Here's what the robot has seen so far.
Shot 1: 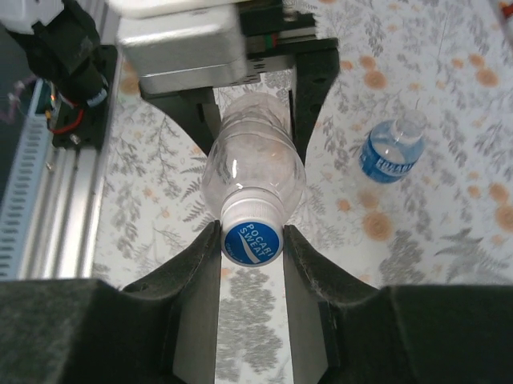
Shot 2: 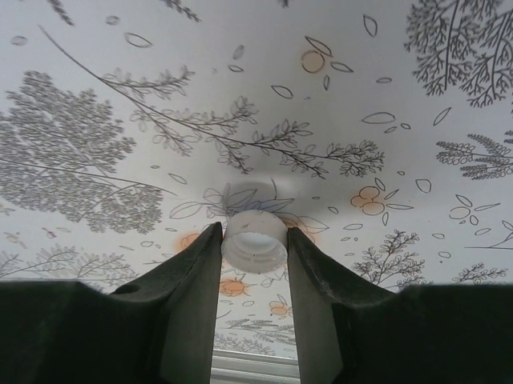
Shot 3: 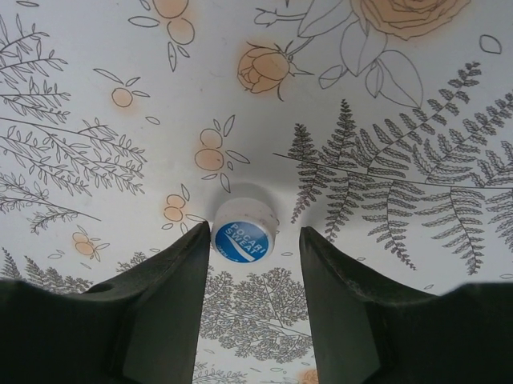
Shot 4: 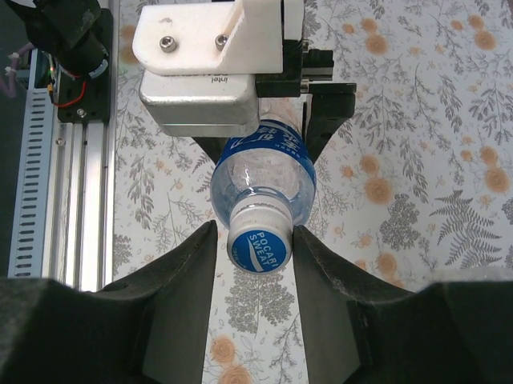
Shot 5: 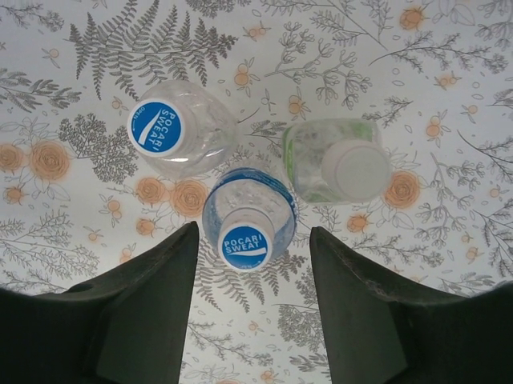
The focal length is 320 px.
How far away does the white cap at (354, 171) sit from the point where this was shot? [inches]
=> 6.2
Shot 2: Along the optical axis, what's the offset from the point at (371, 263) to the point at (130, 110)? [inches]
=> -1.7
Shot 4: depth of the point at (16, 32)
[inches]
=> 19.4
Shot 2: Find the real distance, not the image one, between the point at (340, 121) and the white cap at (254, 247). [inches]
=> 2.7
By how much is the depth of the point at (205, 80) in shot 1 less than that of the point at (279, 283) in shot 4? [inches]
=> 12.0
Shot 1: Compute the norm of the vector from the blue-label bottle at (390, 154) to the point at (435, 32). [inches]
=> 16.2
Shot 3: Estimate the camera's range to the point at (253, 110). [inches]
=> 4.9
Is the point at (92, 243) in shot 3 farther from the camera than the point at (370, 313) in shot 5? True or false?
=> true
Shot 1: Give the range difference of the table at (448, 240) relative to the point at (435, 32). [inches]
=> -6.2
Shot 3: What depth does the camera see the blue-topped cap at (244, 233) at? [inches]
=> 5.4
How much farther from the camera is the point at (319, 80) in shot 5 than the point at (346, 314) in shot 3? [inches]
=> 9.1
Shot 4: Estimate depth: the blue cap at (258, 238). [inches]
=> 5.4
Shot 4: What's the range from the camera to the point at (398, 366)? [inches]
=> 1.8
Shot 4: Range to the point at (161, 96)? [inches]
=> 4.3
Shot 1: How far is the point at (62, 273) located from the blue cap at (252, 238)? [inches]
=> 14.2
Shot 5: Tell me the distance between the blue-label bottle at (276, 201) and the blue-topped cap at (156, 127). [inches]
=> 3.2
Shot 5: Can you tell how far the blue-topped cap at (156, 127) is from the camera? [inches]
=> 6.0
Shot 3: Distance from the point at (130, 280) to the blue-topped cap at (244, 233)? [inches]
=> 2.4
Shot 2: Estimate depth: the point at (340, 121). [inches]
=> 4.6
